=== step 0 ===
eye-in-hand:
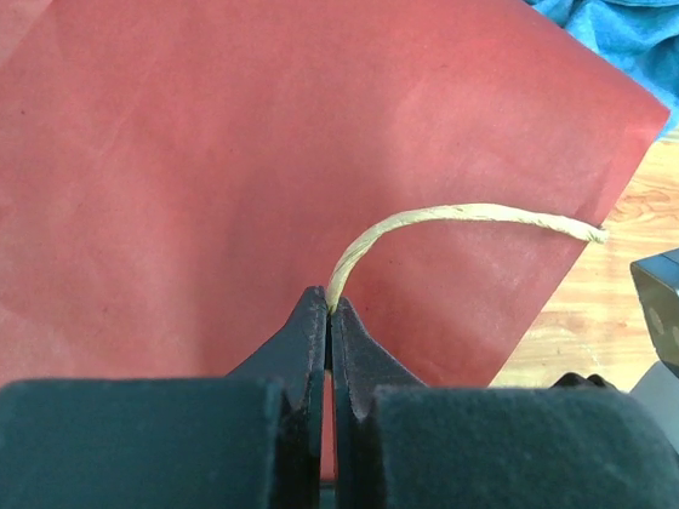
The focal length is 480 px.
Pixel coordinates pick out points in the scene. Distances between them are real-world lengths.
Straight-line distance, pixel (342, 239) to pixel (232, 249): 0.04 m.
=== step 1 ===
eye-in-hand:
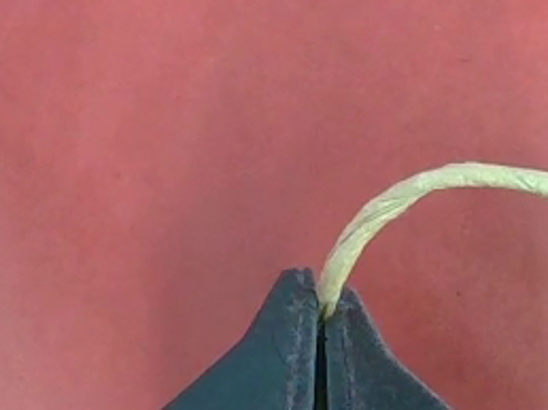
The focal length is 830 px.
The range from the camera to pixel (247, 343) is 0.11 m.
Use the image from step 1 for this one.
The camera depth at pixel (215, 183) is 0.18 m.
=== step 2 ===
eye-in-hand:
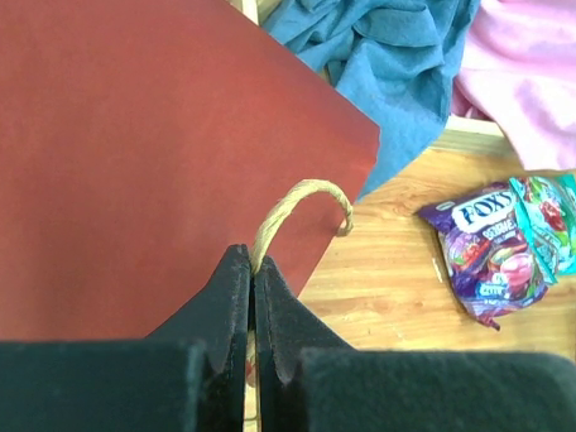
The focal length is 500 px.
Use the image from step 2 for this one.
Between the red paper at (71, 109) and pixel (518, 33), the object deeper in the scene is pixel (518, 33).
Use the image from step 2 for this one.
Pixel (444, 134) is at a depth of 0.54 m.
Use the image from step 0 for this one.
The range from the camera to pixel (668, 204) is 0.44 m.
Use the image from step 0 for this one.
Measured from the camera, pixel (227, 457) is 0.03 m away.
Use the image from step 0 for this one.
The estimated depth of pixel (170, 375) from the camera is 0.16 m.
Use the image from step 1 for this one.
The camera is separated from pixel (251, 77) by 0.19 m.
